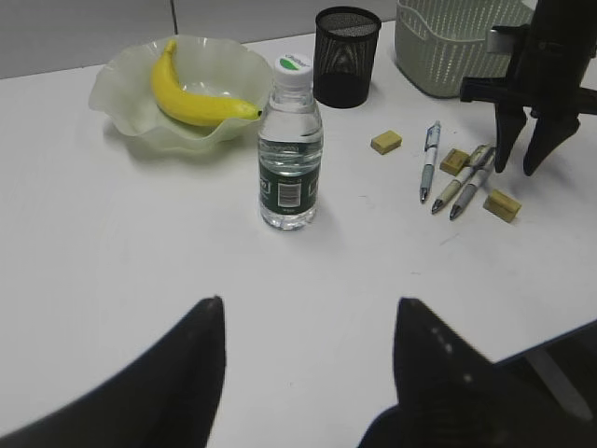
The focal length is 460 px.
Versus the tan eraser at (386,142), is the bottle cap at (293,67) further right or further left in the image? left
To steer the gripper toward the bottle cap at (293,67), which vertical direction in the image is correct? up
Would getting the tan eraser to the bottle cap at (293,67) involve moving it closer to the camera or farther from the camera? closer
If the robot picked up the bottle cap at (293,67), which way would it have to carry it in the image to reach the tan eraser, down or up? down
